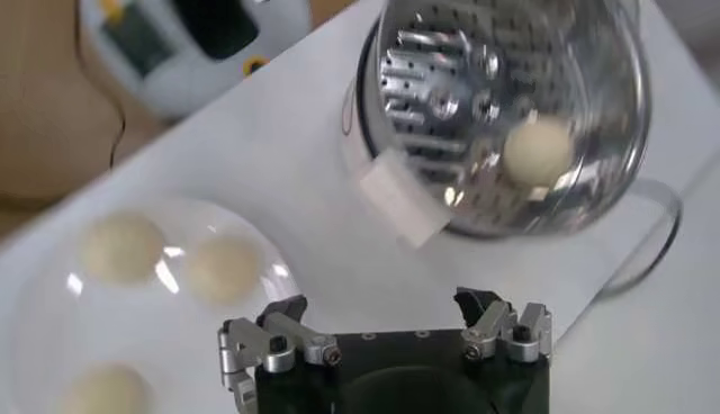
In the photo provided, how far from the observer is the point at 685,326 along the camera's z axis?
609mm

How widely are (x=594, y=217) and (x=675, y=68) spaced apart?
539 millimetres

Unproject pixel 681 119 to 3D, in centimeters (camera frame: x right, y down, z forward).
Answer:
(57.6, -17.1, 66.5)

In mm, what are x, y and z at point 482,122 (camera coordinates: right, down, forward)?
(131, -101, 408)

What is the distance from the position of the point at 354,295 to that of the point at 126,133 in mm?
962

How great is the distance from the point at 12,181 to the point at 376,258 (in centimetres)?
110.5

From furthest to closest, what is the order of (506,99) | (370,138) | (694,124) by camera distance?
(694,124) > (506,99) > (370,138)

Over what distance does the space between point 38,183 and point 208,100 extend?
555 millimetres

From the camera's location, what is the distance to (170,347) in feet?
1.48

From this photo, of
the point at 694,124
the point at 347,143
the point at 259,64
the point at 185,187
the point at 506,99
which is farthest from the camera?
the point at 259,64

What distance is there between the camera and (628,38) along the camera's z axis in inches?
15.11

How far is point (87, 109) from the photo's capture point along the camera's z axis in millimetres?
1061

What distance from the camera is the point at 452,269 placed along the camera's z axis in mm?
560

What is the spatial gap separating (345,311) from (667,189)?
0.61 m

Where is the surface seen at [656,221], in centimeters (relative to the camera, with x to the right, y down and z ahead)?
(51.8, 1.2, 64.8)

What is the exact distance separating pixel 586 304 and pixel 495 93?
1.353 ft

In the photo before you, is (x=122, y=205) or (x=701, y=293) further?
(x=701, y=293)

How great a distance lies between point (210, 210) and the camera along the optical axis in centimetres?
45.4

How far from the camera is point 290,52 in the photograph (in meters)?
0.51

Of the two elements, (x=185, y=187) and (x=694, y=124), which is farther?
(x=694, y=124)

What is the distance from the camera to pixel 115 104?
3.541ft

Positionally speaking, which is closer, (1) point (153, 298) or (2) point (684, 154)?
(1) point (153, 298)

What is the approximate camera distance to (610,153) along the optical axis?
39.1 cm
